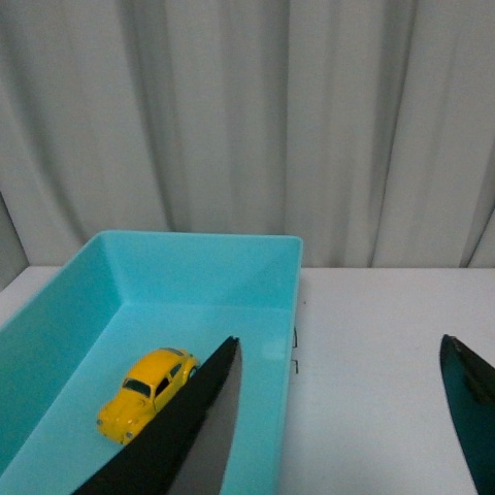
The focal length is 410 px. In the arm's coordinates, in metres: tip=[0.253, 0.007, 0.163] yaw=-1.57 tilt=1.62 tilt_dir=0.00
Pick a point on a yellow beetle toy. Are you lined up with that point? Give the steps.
Yellow beetle toy: at (144, 392)
Where the gripper would land if it went straight down: below the image
Error right in the image ~ -0.136 m
Error up in the image ~ 0.181 m
Image right, in the arm's axes = (cos(yaw), sin(yaw)) = (cos(-1.57), sin(-1.57)) = (0.001, -1.000)
Image up, in the arm's axes = (-sin(yaw), cos(yaw)) = (1.000, 0.001)
Move = error right * image right + error up * image up = -0.136 * (0.001, -1.000) + 0.181 * (1.000, 0.001) = (0.181, 0.136) m
Goal = tip + move = (0.253, 0.007) + (0.181, 0.136) = (0.434, 0.143) m
Distance to move = sqrt(0.181**2 + 0.136**2) = 0.226 m
Lined up (within 0.02 m)? 0.226 >= 0.02, so no
